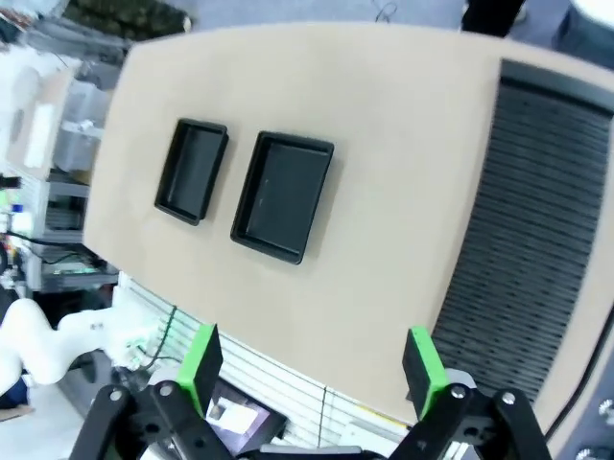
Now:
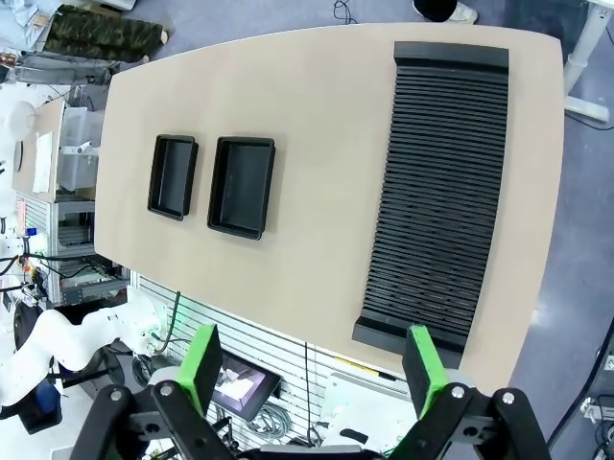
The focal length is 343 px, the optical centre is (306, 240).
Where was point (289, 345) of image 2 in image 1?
[303, 385]
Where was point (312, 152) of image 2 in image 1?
[379, 168]
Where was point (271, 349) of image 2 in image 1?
[281, 386]
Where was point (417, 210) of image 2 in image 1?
[502, 255]
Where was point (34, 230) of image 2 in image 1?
[20, 207]
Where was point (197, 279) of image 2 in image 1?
[206, 298]
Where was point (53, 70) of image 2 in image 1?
[65, 41]
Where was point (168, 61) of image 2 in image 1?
[203, 37]
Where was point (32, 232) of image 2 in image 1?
[18, 209]
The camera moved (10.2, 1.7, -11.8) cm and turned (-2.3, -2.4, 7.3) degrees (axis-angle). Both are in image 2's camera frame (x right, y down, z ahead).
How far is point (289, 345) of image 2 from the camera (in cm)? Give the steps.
Match in image 1: (303, 385)
Lens distortion: too large to triangulate
Estimated depth ≈ 81.9 cm
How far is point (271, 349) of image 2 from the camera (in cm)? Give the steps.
Match in image 1: (281, 386)
Lens distortion: too large to triangulate
Estimated depth ≈ 84.7 cm
